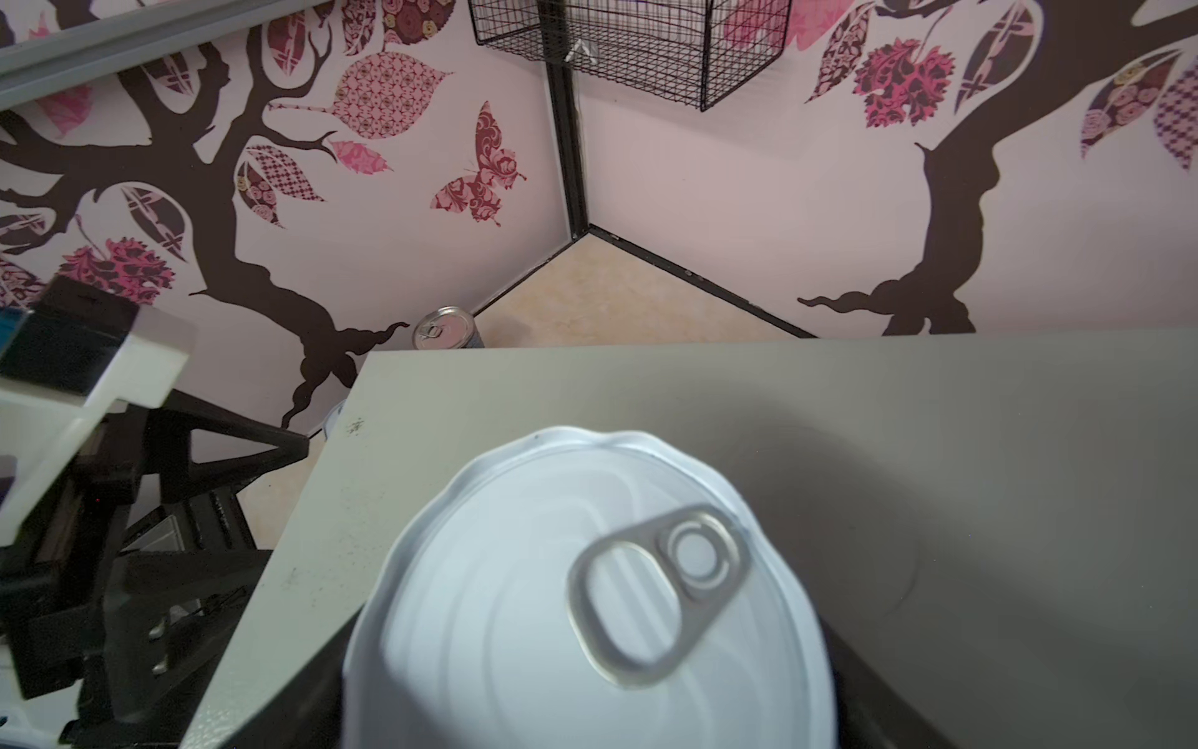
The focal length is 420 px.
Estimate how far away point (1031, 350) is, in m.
0.163
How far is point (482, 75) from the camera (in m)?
0.629
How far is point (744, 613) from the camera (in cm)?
6.9
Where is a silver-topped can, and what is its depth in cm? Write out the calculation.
Position in the image: (447, 329)
Edge pixels: (413, 329), (476, 326)
Apparent size = sqrt((476 - 413)^2 + (329 - 326)^2) = 63 px
Physical size ≈ 8.7 cm
Depth = focal length * physical size / apparent size = 420 * 8.7 / 63 = 58.0 cm
